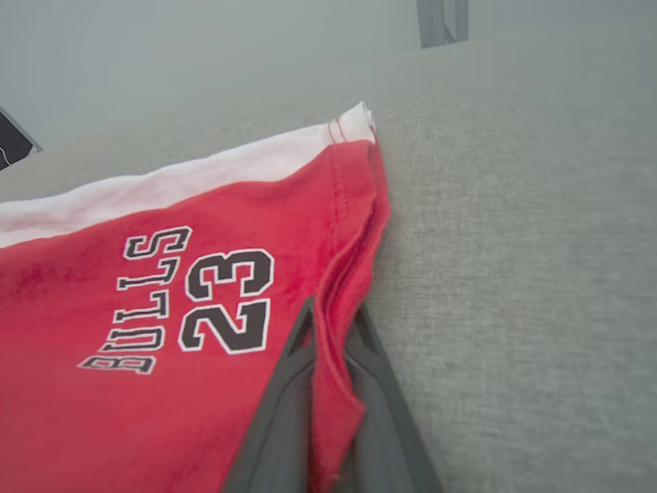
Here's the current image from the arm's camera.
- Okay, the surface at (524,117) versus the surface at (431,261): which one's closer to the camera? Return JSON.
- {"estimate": "surface at (431,261)"}
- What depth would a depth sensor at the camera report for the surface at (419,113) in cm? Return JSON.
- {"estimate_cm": 18.4}
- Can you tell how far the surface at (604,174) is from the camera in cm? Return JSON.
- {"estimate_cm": 11.9}
